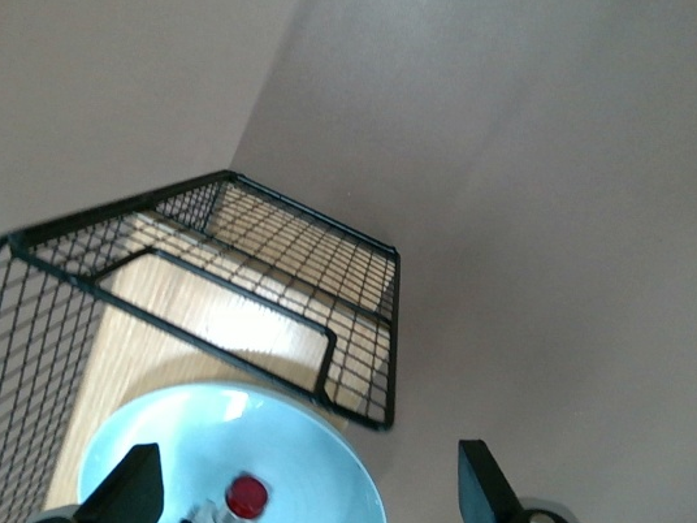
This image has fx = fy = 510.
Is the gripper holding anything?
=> No, nothing is between its jaws
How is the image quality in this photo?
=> The photo is a little soft and grainy, with a bright patch of glare on the wooden surface.
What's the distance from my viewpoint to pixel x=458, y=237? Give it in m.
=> 0.408
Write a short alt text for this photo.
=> A robot gripper's view of a black wire mesh rack beside a light blue dish with a dark red object in it.
